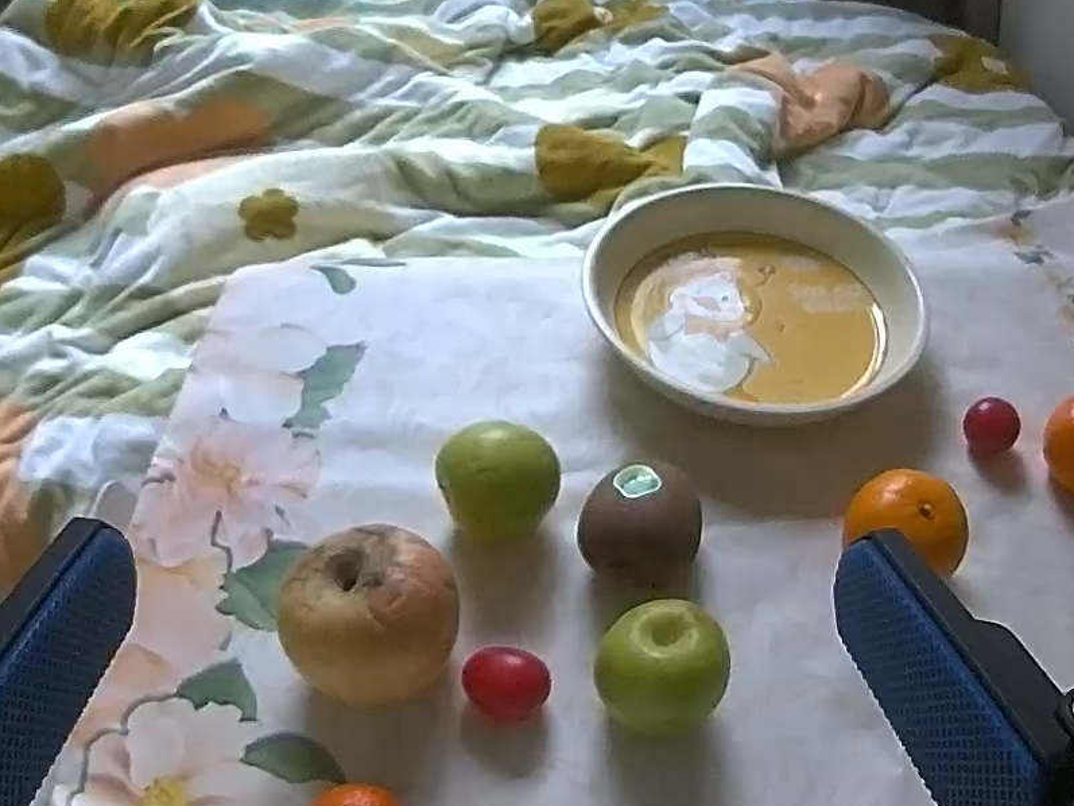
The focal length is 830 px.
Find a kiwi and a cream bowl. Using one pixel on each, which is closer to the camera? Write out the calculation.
Kiwi: pixel (640, 522), depth ≈ 32.7 cm
Cream bowl: pixel (693, 210), depth ≈ 52.2 cm
Comparison: 32.7 < 52.2
Closer: kiwi
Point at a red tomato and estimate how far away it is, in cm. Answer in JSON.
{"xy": [506, 679], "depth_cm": 29.3}
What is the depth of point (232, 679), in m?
0.317
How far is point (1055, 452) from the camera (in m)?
0.346
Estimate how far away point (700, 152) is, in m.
0.859
